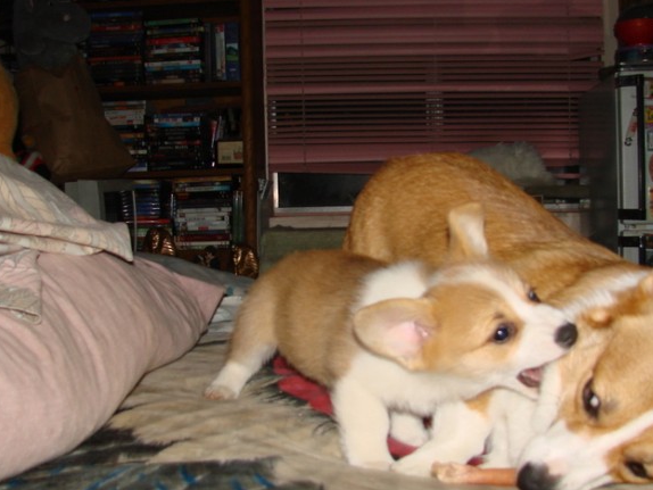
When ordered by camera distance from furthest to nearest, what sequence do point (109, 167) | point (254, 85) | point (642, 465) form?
1. point (254, 85)
2. point (109, 167)
3. point (642, 465)

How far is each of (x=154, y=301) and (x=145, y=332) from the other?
7.5 inches

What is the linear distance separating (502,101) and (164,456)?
208 inches

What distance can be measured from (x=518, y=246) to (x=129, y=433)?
3.44 ft

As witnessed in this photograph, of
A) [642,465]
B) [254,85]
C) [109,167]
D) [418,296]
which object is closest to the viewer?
[642,465]

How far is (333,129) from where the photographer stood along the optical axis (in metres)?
6.04

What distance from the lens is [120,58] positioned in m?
5.41

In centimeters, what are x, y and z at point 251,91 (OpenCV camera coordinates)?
(-57, -117, 528)

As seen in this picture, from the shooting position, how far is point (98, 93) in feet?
16.0

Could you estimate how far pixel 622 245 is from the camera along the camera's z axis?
455 centimetres

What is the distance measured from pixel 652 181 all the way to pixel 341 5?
10.0 feet

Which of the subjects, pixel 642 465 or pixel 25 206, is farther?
pixel 25 206

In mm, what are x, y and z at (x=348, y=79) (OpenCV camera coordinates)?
(196, -1455, 6052)

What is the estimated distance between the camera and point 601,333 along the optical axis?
1.33 meters

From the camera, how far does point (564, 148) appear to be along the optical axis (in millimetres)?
5888

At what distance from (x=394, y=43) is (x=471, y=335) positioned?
195 inches

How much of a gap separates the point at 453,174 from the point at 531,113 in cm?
407

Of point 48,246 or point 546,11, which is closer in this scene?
point 48,246

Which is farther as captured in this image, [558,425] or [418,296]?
[418,296]

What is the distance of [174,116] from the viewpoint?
549 centimetres

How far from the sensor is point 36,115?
413 cm

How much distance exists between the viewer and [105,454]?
1.30m

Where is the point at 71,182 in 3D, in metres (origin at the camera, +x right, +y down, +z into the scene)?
(-1.65, -0.41, 4.55)
